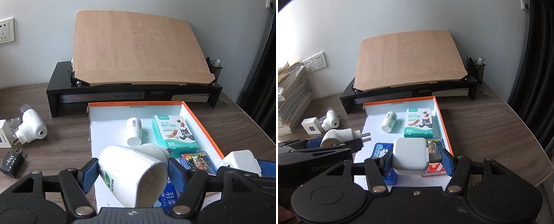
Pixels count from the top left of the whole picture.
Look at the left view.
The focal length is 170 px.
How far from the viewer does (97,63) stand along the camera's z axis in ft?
1.195

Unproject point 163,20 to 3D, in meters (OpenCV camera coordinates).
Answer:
(0.084, -0.302, 0.482)

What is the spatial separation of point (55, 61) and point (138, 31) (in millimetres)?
281

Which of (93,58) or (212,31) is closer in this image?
(93,58)

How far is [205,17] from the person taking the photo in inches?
20.76

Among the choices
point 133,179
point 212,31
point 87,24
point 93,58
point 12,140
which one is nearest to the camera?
point 133,179

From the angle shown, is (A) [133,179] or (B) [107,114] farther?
(B) [107,114]

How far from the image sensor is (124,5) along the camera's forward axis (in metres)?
0.442

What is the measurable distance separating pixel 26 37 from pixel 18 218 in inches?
21.56

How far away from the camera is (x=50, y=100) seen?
33.1 cm

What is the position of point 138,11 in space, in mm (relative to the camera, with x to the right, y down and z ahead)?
(5, -327, 466)

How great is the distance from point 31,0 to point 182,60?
1.631ft

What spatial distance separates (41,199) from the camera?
0.188 ft

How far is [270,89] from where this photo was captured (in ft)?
2.049

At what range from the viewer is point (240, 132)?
1.346ft

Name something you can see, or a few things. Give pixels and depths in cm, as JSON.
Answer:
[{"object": "bare desk", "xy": [56, 147], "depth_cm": 28.8}, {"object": "white plug", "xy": [134, 172], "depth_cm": 10.4}, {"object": "orange-edged tray", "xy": [199, 125], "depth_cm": 33.3}]

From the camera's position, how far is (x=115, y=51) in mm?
388

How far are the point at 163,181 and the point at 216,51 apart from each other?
26.92 inches
